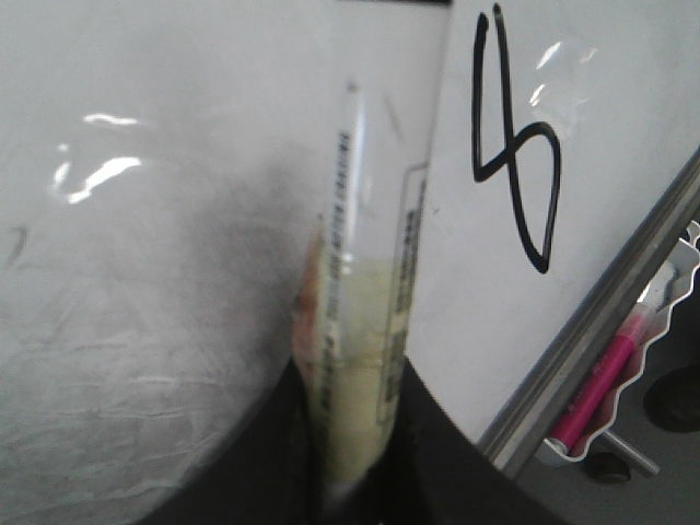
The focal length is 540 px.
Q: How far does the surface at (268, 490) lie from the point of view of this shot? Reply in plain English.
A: 66 mm from the camera.
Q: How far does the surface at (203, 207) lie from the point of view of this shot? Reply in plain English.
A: 102 mm from the camera.
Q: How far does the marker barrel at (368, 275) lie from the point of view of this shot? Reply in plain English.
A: 66 mm from the camera.
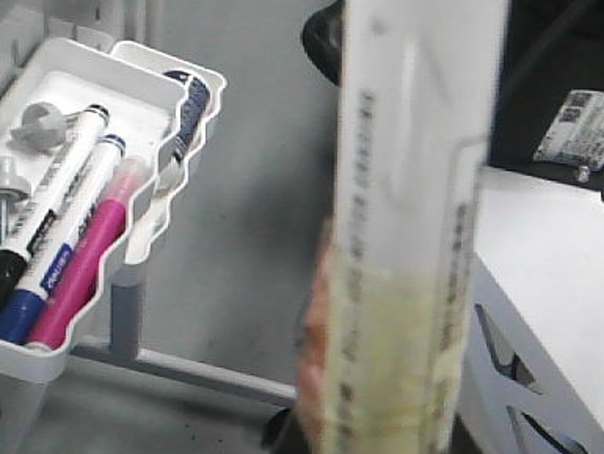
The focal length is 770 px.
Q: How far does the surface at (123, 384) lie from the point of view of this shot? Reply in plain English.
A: 1146 mm from the camera.
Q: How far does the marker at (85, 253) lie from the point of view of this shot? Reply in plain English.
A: 403 mm from the camera.
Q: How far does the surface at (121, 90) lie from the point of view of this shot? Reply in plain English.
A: 490 mm from the camera.
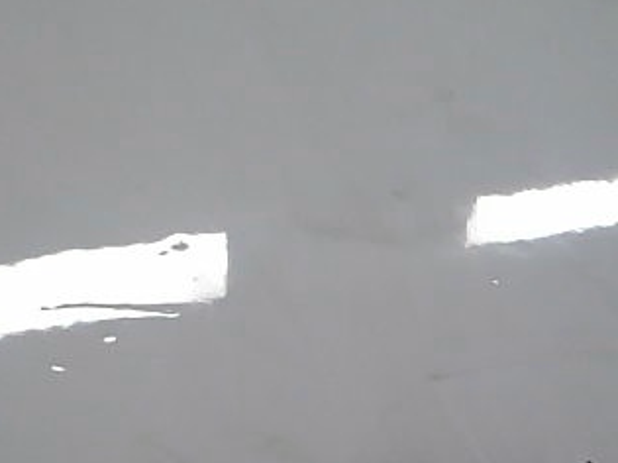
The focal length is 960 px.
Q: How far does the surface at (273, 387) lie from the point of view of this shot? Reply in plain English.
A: 387 mm from the camera.
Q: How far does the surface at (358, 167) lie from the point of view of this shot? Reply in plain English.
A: 478 mm from the camera.
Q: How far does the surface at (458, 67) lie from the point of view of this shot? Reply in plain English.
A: 564 mm from the camera.
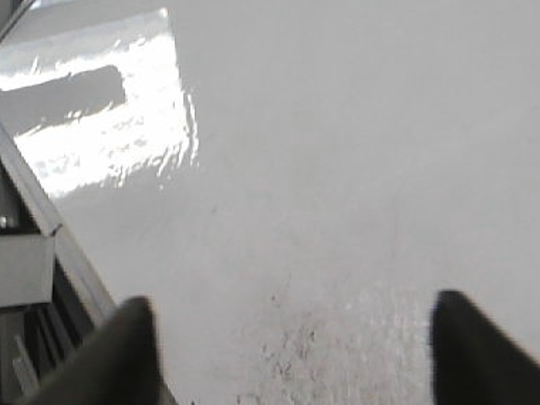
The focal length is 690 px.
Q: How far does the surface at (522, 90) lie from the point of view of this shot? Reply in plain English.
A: 353 mm from the camera.
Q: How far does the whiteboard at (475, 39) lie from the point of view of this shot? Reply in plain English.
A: 386 mm from the camera.
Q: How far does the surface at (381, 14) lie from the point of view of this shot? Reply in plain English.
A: 445 mm from the camera.
